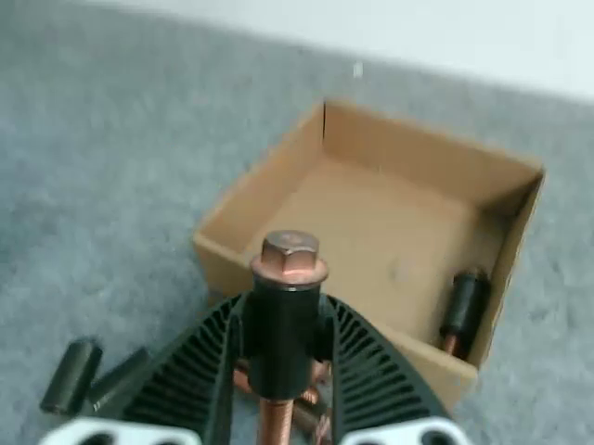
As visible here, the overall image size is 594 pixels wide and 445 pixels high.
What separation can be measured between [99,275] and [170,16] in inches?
15.30

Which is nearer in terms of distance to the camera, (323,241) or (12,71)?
(323,241)

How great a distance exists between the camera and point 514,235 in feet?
0.809

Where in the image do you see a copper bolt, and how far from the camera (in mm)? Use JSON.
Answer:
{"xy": [290, 259], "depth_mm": 108}

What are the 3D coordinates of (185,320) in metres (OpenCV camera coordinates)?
(-0.072, 0.057, 0.243)

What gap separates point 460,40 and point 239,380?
1.178ft

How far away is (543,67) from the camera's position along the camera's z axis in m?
0.382

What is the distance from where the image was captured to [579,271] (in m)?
0.262

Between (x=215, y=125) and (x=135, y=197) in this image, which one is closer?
(x=135, y=197)

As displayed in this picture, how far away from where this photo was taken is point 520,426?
20.4 centimetres

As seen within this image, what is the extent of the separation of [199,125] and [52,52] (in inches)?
9.22

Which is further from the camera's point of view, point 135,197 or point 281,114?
point 281,114

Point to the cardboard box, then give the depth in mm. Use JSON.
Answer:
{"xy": [221, 257], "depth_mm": 214}

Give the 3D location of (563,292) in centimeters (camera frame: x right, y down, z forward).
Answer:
(15.3, 4.2, 25.2)

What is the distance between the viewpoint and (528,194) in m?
0.266

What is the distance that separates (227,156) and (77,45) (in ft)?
0.911

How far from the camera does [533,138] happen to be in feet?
1.145

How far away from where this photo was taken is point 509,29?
1.223 ft

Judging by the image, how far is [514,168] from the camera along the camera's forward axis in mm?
260

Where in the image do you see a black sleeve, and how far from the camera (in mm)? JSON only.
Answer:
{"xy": [280, 344], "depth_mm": 114}
